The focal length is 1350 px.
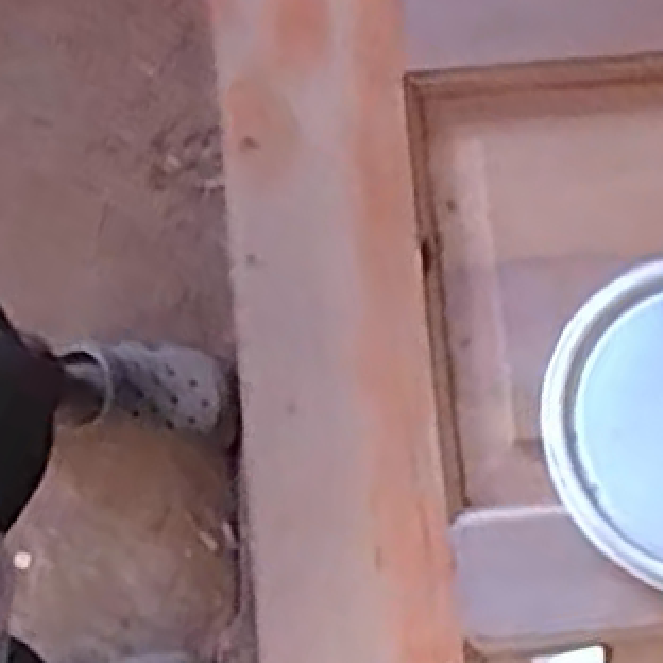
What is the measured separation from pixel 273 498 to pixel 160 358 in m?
0.82

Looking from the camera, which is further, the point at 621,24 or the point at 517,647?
the point at 621,24

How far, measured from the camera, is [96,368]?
4.849ft

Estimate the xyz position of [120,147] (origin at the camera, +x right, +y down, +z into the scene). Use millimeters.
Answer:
(-259, -225, 1644)

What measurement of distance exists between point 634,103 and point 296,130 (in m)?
0.19

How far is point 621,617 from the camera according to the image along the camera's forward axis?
0.67 metres

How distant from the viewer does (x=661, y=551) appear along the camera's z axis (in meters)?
0.68

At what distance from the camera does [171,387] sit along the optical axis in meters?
1.48

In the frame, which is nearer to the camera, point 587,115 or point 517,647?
point 517,647

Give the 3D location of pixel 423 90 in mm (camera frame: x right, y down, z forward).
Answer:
(51, -135, 755)

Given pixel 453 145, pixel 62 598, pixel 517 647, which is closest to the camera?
pixel 517 647

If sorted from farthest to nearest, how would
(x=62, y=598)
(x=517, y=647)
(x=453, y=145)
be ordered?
(x=62, y=598) → (x=453, y=145) → (x=517, y=647)

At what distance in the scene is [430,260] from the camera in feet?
2.38

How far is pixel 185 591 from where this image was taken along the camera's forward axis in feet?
4.99

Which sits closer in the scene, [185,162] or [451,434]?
[451,434]

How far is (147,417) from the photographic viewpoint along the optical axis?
4.818 ft

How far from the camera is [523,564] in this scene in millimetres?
682

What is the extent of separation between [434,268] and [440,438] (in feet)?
0.30

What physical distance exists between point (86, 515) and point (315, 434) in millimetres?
848

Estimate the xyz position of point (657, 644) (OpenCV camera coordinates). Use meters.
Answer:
(0.163, 0.157, 0.675)

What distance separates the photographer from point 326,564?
68.3 centimetres

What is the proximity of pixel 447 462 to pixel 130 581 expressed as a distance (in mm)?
891

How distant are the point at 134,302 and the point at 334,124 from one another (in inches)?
35.60
